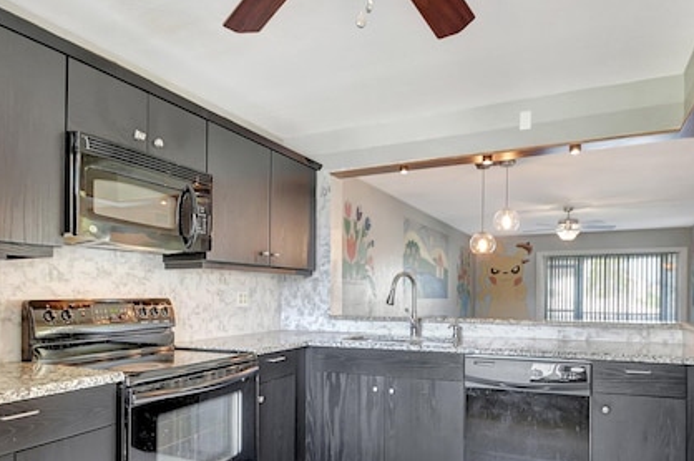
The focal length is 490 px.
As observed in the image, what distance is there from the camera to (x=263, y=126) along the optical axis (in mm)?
3740

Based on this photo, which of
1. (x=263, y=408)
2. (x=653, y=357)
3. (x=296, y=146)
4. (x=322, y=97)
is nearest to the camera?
(x=653, y=357)

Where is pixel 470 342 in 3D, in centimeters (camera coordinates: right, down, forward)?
(79, 72, 300)

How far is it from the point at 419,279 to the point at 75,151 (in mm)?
4582

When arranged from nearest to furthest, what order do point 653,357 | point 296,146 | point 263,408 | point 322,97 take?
point 653,357 < point 263,408 < point 322,97 < point 296,146

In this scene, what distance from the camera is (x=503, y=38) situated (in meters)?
2.37

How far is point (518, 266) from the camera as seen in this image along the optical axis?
29.1 feet

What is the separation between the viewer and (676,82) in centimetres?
266

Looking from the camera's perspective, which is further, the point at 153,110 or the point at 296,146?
the point at 296,146

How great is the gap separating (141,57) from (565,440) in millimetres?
2961

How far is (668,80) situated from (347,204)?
2461 mm

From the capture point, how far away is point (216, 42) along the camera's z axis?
2.53 meters

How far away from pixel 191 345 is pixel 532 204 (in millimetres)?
4466

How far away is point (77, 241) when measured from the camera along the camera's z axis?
2.10 meters

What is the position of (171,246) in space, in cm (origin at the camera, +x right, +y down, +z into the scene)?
(-88, 9, 253)

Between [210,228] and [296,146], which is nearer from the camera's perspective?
[210,228]

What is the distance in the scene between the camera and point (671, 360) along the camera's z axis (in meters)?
2.16

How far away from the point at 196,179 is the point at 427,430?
188 centimetres

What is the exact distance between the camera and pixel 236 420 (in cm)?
231

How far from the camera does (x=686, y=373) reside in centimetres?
214

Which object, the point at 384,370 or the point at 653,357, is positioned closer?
the point at 653,357

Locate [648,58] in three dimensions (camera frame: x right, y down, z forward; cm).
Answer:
(155, -88, 249)

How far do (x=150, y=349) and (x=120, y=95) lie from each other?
1248mm
